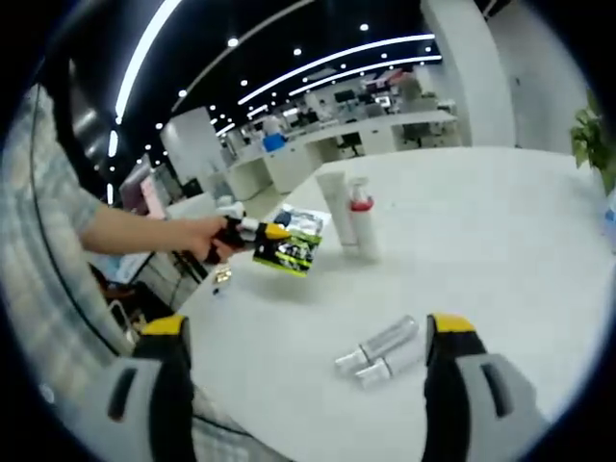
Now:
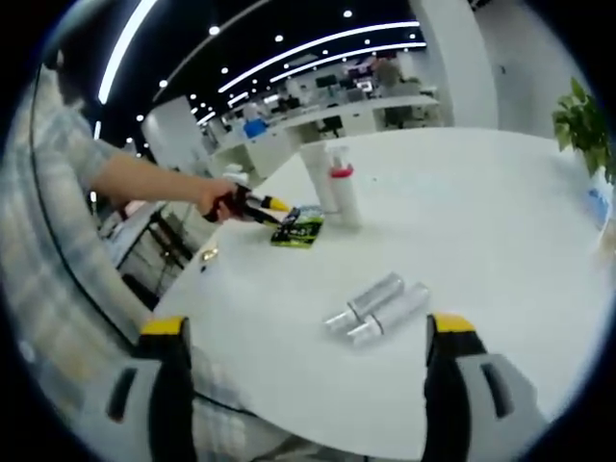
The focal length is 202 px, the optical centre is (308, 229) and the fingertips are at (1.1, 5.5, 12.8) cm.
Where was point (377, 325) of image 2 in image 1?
[387, 368]
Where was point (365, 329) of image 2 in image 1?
[374, 371]
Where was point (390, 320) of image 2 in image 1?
[401, 363]
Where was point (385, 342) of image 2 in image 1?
[394, 384]
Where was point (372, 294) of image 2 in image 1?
[385, 336]
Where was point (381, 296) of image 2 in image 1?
[394, 340]
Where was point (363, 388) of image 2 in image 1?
[367, 427]
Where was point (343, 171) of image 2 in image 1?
[362, 205]
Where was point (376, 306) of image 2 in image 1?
[388, 350]
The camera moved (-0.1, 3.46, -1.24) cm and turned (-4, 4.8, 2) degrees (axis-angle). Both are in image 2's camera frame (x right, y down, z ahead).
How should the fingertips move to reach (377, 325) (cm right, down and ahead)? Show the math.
In image 1: (387, 368)
Lens distortion: too large to triangulate
Depth by eye: about 21.4 cm
Right of the camera: about 8.4 cm
Down from the camera: about 11.6 cm
From the fingertips = (right, down, depth) - fingertips = (8.4, 11.6, 21.4) - (1.1, 5.5, 12.8) = (7.3, 6.1, 8.6) cm
If I closed now, would that point be between the fingertips? no
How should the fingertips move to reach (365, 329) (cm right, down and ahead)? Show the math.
In image 1: (374, 371)
Lens distortion: too large to triangulate
Depth by eye: about 21.6 cm
Right of the camera: about 6.9 cm
Down from the camera: about 12.1 cm
From the fingertips = (right, down, depth) - fingertips = (6.9, 12.1, 21.6) - (1.1, 5.5, 12.8) = (5.8, 6.6, 8.8) cm
If I closed now, would that point be between the fingertips? no
